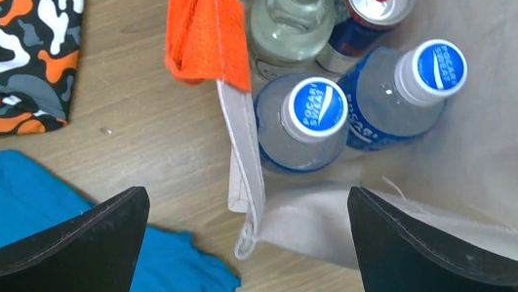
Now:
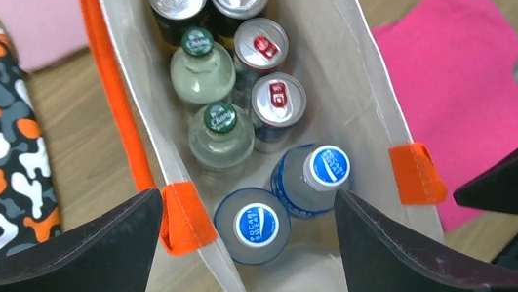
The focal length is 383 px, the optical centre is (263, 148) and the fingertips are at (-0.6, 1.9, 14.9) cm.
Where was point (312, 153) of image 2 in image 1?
[420, 46]
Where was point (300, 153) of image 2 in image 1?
[393, 55]
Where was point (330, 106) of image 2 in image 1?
[451, 18]
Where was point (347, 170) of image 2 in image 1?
[461, 81]
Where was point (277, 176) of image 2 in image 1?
[351, 76]
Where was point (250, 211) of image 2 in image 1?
[315, 86]
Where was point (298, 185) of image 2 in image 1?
[377, 93]
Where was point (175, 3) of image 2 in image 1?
out of view
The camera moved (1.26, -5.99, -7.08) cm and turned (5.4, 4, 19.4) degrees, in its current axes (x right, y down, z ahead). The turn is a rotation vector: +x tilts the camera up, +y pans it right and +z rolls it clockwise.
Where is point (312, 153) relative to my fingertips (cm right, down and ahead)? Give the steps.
Same point in image 1: (420, 46)
Lens distortion: small
Without the rotation = (420, 46) rotated by (-5.4, -4, -19.4) degrees = (352, 46)
Parallax in y = 46 − 153 = -107 px
Pixels from centre = 46 − 148 = -102 px
Depth = (focal length × move down − pixels from centre × move ahead) / parallax = (383 × (-5.99) − (-102) × (-7.08)) / (-107) = (-2294.17 − 722.16) / (-107) = -3016.33 / (-107) = 28.2 cm
Right of the camera = (x − centre x) × depth / focal length = (312 − 263) × 28.2 / 383 = 3.6 cm
Down from the camera = (y − centre y) × depth / focal length = (153 − 148) × 28.2 / 383 = 0.4 cm
From the fingertips = (right, down, depth) − fingertips = (3.6, 0.4, 28.2) − (-0.6, 1.9, 14.9) = (4.2, -1.5, 13.3) cm
Is that point where the fingertips would close? no
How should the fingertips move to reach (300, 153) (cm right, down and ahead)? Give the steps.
Same point in image 1: (393, 55)
Lens distortion: small
Without the rotation = (393, 55) rotated by (-5.4, -4, -19.4) degrees = (331, 61)
Parallax in y = 61 − 153 = -92 px
Pixels from centre = 61 − 148 = -87 px
Depth = (focal length × move down − pixels from centre × move ahead) / parallax = (383 × (-5.99) − (-87) × (-7.08)) / (-92) = (-2294.17 − 615.96) / (-92) = -2910.13 / (-92) = 31.6 cm
Right of the camera = (x − centre x) × depth / focal length = (300 − 263) × 31.6 / 383 = 3.1 cm
Down from the camera = (y − centre y) × depth / focal length = (153 − 148) × 31.6 / 383 = 0.4 cm
From the fingertips = (right, down, depth) − fingertips = (3.1, 0.4, 31.6) − (-0.6, 1.9, 14.9) = (3.7, -1.5, 16.7) cm
Is that point where the fingertips would close? no
